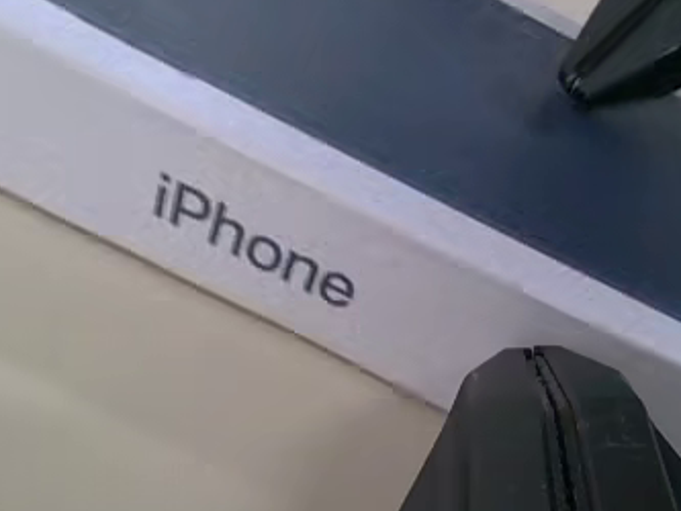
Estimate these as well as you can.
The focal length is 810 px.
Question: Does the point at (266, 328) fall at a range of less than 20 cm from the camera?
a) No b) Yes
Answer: b) Yes

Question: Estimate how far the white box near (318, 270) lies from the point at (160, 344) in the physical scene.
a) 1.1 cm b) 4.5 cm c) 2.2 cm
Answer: c) 2.2 cm

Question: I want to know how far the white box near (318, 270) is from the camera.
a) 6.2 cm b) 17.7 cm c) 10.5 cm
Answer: c) 10.5 cm

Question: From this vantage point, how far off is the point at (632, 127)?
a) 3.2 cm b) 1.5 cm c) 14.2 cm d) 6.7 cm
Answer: c) 14.2 cm

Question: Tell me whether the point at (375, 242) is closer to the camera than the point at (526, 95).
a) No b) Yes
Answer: b) Yes

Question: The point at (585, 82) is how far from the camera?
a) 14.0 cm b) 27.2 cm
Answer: a) 14.0 cm

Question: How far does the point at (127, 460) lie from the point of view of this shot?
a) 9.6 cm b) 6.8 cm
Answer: a) 9.6 cm

